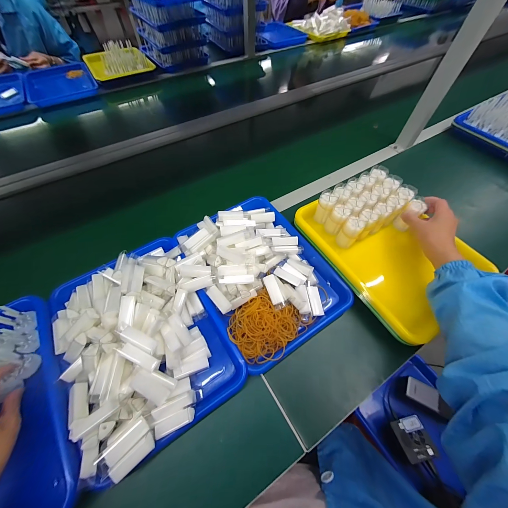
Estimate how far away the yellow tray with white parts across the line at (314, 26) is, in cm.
134.2
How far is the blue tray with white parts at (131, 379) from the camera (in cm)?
37.9
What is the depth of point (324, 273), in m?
0.417
